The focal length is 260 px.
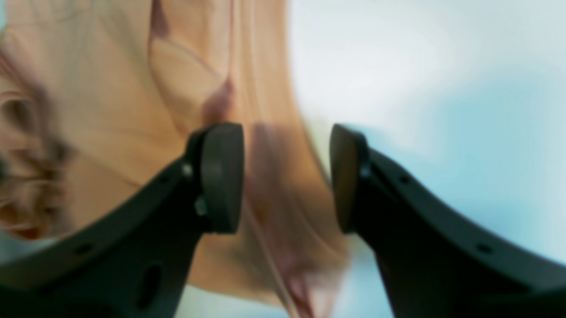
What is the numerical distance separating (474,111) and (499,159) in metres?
0.016

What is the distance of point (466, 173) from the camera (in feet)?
0.264

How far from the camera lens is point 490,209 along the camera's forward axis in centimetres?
8.0

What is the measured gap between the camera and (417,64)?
7.8cm

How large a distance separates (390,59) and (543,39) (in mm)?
37

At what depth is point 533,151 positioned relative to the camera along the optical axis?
0.236 ft

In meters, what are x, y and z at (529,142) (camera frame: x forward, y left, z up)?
(0.072, -0.069, 0.005)

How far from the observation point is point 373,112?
8.7 cm

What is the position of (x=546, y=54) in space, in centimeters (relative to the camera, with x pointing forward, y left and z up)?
(6.5, -6.8, 2.7)

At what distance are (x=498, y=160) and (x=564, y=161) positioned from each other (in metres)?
0.015

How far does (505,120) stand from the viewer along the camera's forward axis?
7.3 centimetres

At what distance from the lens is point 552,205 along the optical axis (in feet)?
0.239

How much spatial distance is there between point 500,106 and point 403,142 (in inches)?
1.08

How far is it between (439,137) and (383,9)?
43 mm

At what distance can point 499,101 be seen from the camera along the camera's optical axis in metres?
0.072

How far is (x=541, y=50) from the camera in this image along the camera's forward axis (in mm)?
65

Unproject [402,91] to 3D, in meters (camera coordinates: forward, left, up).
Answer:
(0.082, -0.038, 0.022)
